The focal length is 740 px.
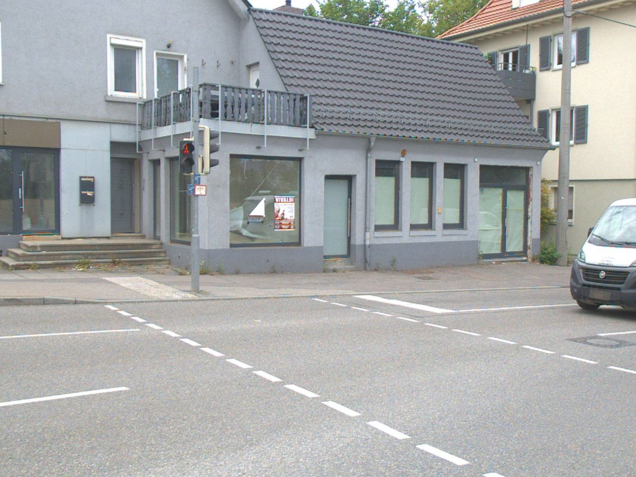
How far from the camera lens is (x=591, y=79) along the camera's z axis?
91.2 feet

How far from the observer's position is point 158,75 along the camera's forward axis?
2116cm

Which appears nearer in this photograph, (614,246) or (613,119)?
(614,246)

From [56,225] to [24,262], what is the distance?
213cm

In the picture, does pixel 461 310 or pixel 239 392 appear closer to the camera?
pixel 239 392

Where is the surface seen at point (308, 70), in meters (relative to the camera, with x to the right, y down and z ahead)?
(-0.27, -4.52, 20.80)

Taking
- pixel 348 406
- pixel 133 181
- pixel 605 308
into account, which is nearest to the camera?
pixel 348 406

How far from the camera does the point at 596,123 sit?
90.7 feet

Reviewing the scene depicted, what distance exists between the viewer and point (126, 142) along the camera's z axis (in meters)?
20.6

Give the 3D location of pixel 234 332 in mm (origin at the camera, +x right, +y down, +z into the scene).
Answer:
(-1172, 1247, 10302)

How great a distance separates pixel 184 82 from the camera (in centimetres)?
2162

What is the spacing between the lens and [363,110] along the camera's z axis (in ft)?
67.7

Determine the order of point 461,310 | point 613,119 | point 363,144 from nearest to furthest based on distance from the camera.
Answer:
point 461,310, point 363,144, point 613,119

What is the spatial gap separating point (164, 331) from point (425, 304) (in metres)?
5.88

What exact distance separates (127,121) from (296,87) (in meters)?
4.82

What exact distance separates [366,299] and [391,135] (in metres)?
6.31

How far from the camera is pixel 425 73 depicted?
23734 mm

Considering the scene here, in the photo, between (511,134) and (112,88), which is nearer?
(112,88)

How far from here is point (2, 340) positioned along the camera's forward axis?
907 centimetres

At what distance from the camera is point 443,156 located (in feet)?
70.3

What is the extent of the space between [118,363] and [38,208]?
53.3 feet

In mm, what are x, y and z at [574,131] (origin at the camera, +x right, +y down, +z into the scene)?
(10053, -3977, 28572)

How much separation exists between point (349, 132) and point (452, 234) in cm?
474
